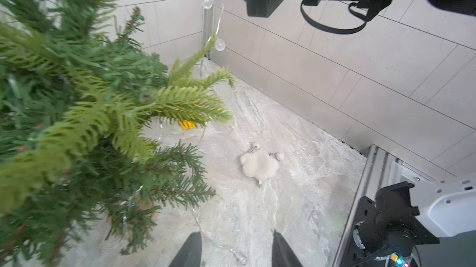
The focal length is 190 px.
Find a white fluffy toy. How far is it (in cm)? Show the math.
Location: (258, 161)
Opposite edges: (248, 150), (275, 174)
Size in pixels = √((275 - 248)² + (174 - 150)²) = 36 px
Physical size ≈ 8.4 cm
Depth = focal length · physical size / size in pixels = 190 · 8.4 / 36 = 44.3 cm
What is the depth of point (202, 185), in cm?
22.9
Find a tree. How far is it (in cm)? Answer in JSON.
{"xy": [52, 49], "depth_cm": 12.1}
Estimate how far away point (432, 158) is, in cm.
52.9
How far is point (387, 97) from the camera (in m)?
0.527
